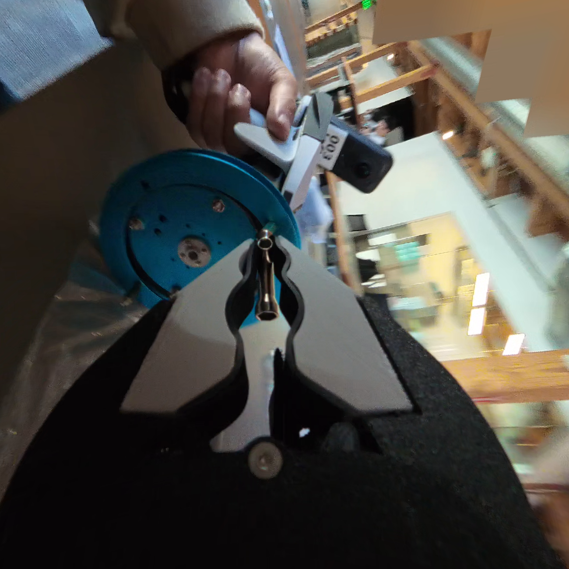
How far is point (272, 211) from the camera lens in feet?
0.501

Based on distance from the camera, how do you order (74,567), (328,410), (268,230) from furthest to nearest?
(268,230)
(328,410)
(74,567)

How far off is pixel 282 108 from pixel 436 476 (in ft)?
0.714

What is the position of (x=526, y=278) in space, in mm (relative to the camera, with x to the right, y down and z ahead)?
(3319, -104, 4291)

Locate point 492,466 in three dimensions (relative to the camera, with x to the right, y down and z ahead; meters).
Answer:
(0.038, 0.033, 0.058)

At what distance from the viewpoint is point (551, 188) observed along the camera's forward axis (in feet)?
11.169

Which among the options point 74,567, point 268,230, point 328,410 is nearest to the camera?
point 74,567

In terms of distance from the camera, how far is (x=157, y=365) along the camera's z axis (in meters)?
0.073

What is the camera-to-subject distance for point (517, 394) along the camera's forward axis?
2351 millimetres

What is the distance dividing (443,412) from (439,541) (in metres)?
0.026

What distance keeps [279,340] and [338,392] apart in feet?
1.281

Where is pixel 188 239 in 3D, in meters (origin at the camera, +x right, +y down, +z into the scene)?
(-0.053, -0.025, 0.158)

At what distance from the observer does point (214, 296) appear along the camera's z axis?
95mm

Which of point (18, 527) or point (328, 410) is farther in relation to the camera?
point (328, 410)

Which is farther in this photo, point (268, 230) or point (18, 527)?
point (268, 230)

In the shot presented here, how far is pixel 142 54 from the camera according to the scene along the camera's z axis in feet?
0.850

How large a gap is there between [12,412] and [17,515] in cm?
10.8

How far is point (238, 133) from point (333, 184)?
2352mm

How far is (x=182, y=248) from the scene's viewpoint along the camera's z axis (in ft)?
0.526

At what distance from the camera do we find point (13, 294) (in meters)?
0.131

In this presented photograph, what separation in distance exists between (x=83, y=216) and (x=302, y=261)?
14.7 centimetres

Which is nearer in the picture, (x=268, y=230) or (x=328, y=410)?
(x=328, y=410)

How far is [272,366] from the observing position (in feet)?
1.339
